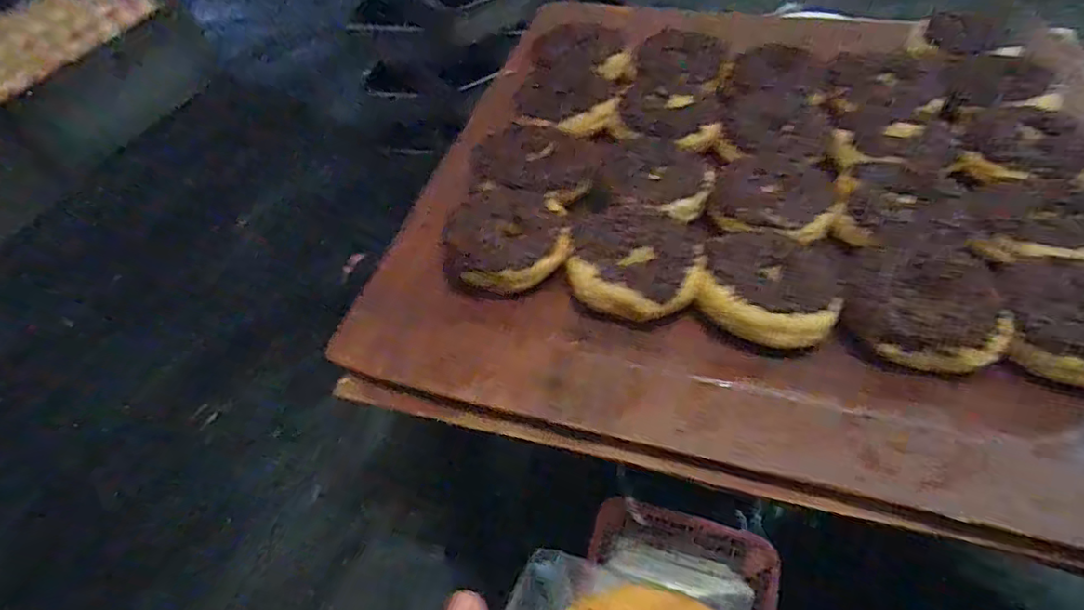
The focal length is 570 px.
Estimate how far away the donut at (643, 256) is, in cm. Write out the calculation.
Edges: (565, 263), (705, 263)
True span ~ 10.1 cm
Span in the image = 705 - 565 = 140 px
Depth = focal length * true span / span in the image = 570 * 10.1 / 140 = 41.1 cm
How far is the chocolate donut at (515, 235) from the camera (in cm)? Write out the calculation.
Edges: (442, 241), (571, 241)
True span ~ 9.6 cm
Span in the image = 571 - 442 = 129 px
Depth = focal length * true span / span in the image = 570 * 9.6 / 129 = 42.4 cm
